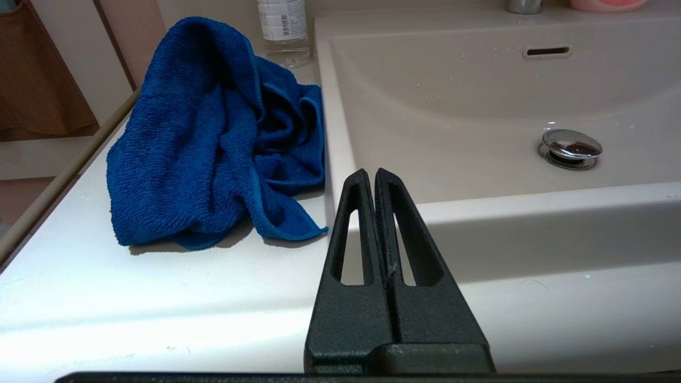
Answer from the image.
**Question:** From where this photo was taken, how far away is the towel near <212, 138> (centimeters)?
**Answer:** approx. 25.1 cm

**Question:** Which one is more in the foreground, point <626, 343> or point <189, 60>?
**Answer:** point <626, 343>

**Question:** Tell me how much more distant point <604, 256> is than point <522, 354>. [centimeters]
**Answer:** approx. 2.7 cm

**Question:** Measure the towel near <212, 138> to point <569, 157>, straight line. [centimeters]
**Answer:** approx. 39.5 cm

